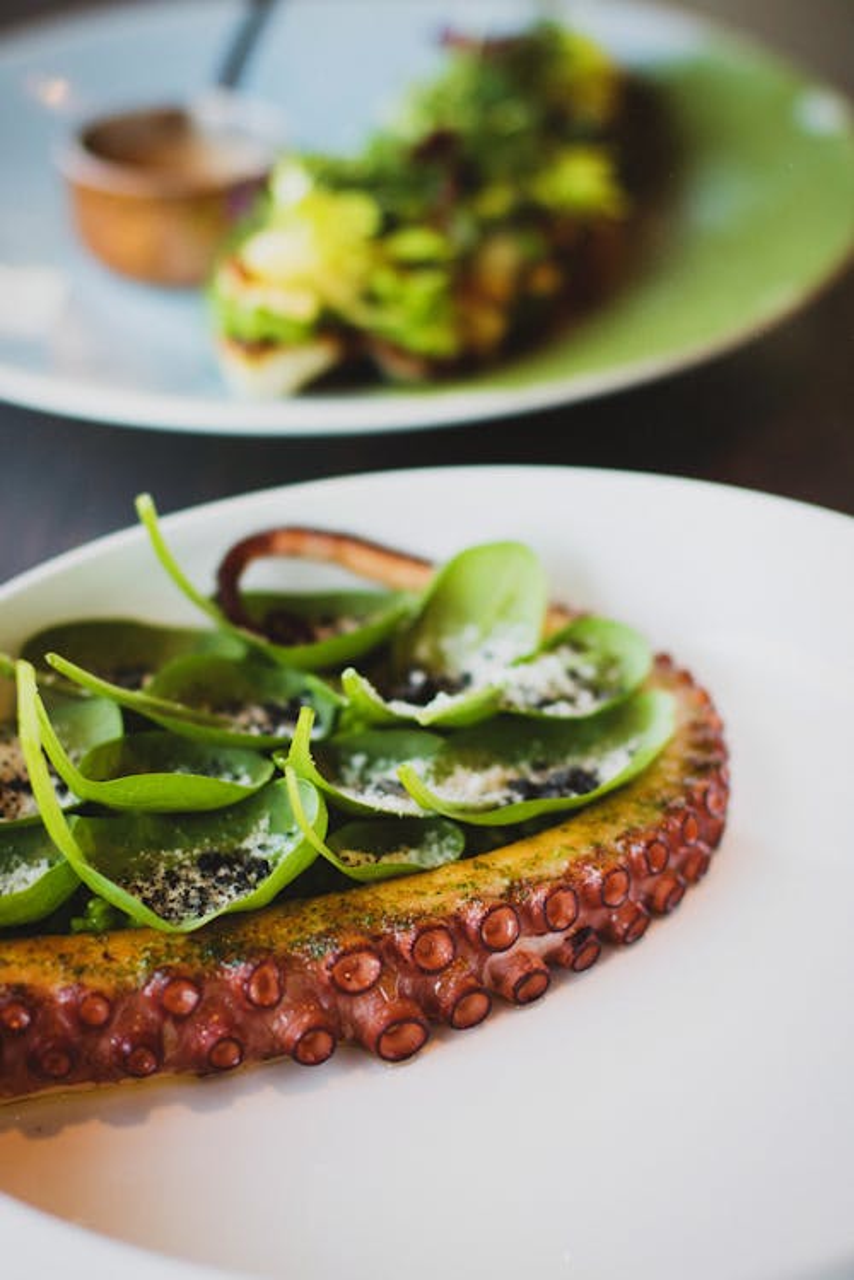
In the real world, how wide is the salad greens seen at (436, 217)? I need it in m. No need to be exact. 0.07
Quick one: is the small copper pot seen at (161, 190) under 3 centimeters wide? no
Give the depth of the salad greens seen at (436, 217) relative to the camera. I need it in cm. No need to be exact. 63
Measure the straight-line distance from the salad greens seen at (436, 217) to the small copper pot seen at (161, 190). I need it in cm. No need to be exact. 9
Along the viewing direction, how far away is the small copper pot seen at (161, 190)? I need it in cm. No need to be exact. 64
